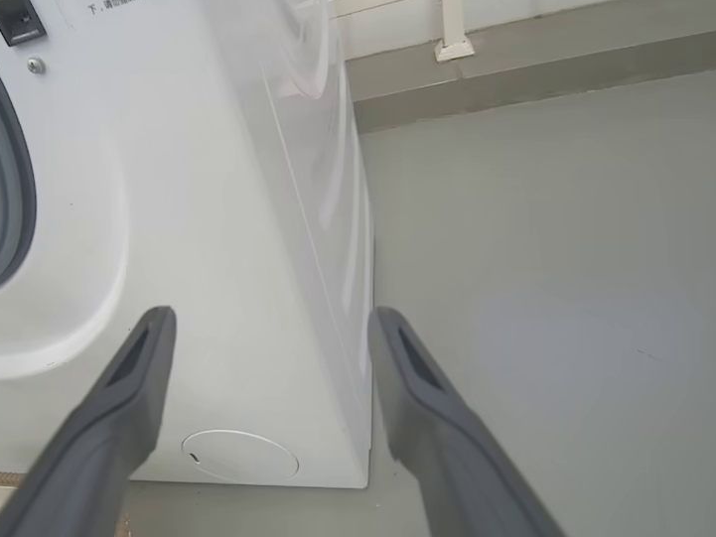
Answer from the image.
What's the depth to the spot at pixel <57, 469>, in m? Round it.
It's 0.06 m away.
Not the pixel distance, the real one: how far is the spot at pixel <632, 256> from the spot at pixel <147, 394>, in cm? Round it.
Looks like 68 cm.
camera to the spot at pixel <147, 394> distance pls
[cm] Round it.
The depth is 8 cm.
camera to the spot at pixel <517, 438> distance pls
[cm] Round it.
Its depth is about 51 cm.
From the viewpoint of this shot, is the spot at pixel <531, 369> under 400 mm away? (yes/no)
No.
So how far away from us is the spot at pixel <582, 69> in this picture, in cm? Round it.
I'd say 92 cm.
